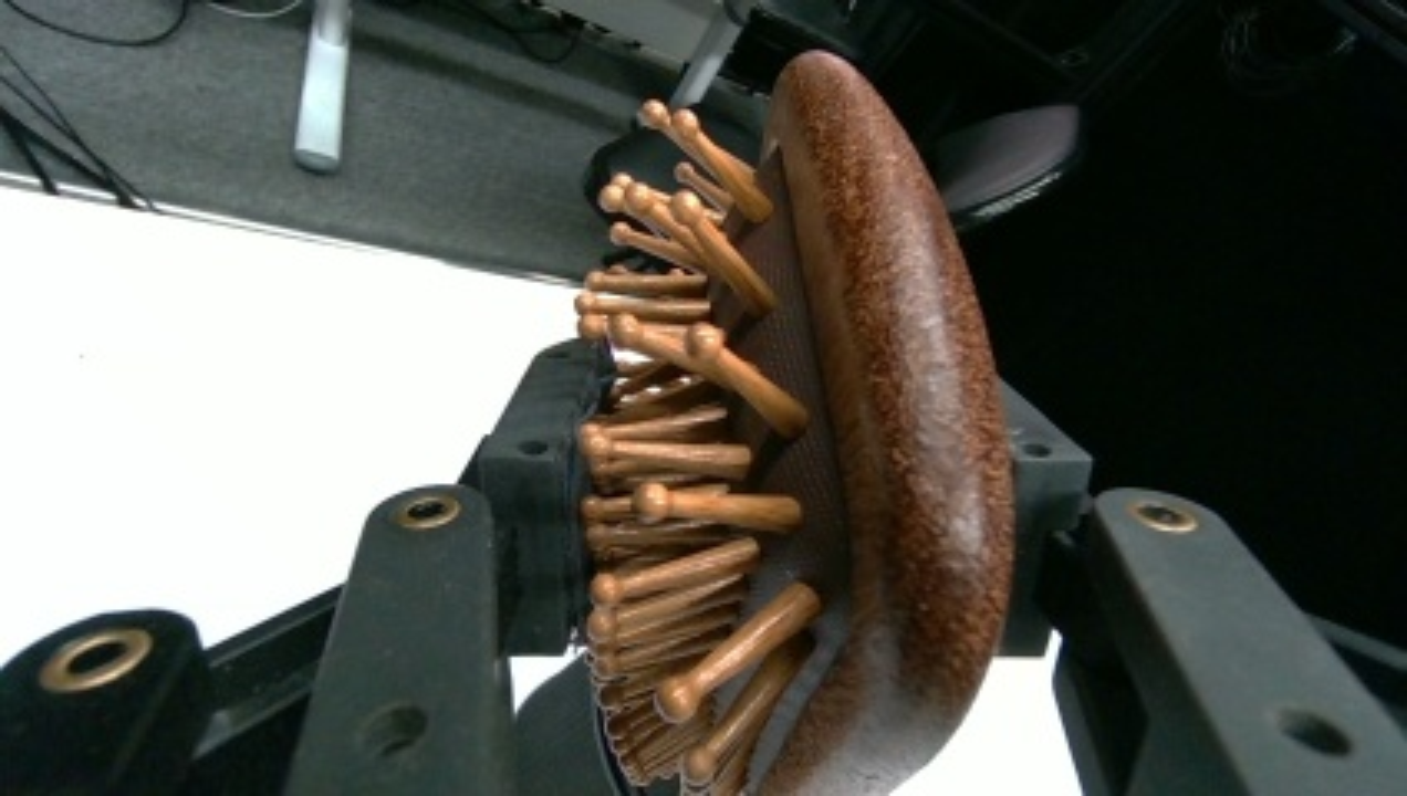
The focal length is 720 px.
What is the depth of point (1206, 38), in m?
1.09
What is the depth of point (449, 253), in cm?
131.4
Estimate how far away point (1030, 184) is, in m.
0.71
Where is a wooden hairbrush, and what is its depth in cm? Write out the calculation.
Location: (798, 505)
Endpoints: (580, 427), (999, 420)
Apparent size = √((999 - 580)² + (427 - 420)²) = 419 px
True size ≈ 4.7 cm
Distance from the camera = focal length · true size / apparent size = 720 · 4.7 / 419 = 8.1 cm
